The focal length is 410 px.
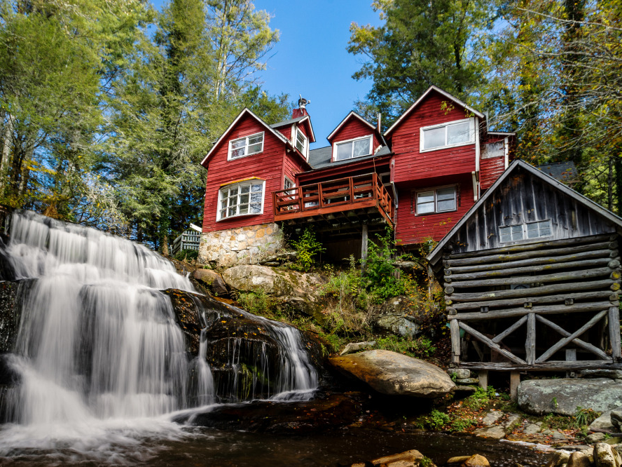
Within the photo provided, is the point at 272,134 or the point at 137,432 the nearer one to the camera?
the point at 137,432

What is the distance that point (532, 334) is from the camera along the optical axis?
10.7 m

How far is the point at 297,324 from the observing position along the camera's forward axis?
576 inches

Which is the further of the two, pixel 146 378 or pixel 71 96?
pixel 71 96

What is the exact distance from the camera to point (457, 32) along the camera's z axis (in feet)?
87.2

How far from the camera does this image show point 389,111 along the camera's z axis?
30.5 m

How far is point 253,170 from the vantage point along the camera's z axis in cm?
2173

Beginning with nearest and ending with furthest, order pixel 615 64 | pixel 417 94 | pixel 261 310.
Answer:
1. pixel 615 64
2. pixel 261 310
3. pixel 417 94

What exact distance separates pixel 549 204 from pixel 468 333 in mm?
4405

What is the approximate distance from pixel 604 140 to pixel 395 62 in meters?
20.1

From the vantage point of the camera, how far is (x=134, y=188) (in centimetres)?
2325

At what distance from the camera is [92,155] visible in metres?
21.9

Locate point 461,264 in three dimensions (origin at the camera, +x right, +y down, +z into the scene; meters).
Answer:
(4.49, 0.91, 12.16)

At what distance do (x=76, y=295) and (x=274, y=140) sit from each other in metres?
14.0

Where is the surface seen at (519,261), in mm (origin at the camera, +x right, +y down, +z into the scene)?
(5834, 775, 11456)

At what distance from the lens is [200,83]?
92.1 feet

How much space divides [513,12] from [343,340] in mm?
10867

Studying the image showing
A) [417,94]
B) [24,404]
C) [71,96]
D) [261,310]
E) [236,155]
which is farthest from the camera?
[417,94]

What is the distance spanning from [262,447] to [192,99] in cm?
2567

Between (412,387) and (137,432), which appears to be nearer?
(137,432)

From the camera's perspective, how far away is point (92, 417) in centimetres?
794

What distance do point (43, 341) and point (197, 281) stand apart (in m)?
8.59

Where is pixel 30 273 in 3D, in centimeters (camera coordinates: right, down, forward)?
(-839, 120, 1205)
